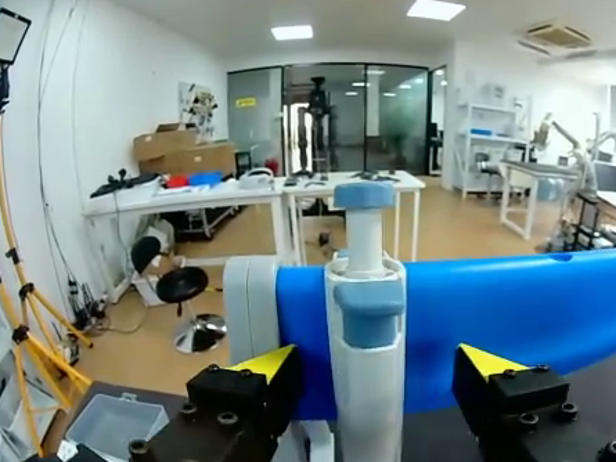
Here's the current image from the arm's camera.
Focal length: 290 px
How much greater is the camera distance to the spot at (233, 78) than to the spot at (230, 277)?

about 5.13m

How much greater is the camera distance to the spot at (518, 118) than to the spot at (321, 122)?

about 0.74m

How much greater is the camera distance to the spot at (424, 130) than to the spot at (187, 57)?

about 1.72m

Distance of the spot at (349, 60) from the lens?

about 4.86m

How far would I have to move to get from the spot at (424, 130) to the spot at (518, 118) in a straight line?

about 1.96m

